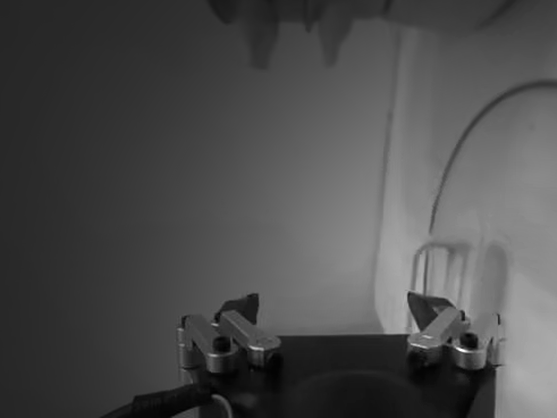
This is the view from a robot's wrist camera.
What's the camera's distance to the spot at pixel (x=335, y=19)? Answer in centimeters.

27 centimetres

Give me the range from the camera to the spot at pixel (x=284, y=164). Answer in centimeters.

65 centimetres

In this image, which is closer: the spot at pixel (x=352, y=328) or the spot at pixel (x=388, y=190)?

The spot at pixel (x=388, y=190)

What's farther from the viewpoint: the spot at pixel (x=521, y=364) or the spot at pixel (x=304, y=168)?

The spot at pixel (x=304, y=168)

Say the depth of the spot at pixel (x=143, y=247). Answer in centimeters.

70 centimetres

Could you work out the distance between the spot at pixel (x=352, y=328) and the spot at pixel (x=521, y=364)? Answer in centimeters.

50 centimetres

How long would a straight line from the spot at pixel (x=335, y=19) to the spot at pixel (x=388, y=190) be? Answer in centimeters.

38 centimetres

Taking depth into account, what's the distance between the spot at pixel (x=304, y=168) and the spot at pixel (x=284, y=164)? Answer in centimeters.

4 centimetres

